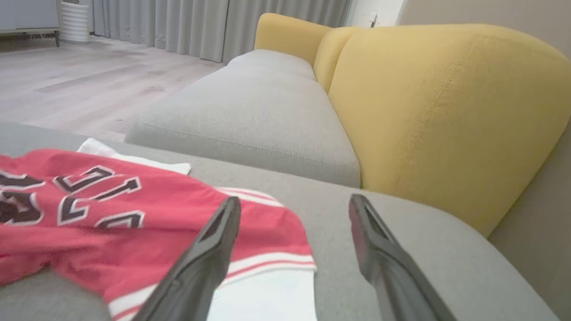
Okay, pixel x=108, y=71 versus pixel x=525, y=150: which one's closer to the camera?
Answer: pixel x=525, y=150
Please tell me whether pixel x=20, y=243 or pixel x=471, y=115 is farther from the camera.
Answer: pixel x=471, y=115
From pixel x=20, y=243, how far is pixel x=471, y=115?
Answer: 63.1 cm
What distance is pixel x=527, y=266 from the camera at?
Answer: 52.6 cm
What is the distance between the camera and pixel x=250, y=150?
Answer: 61.4 cm
Tell me the distance between the camera and pixel x=418, y=88.
Answer: 55.0 cm
What is the distance between pixel x=525, y=150 and pixel x=527, y=266, measured point to point?
Answer: 24.6 cm
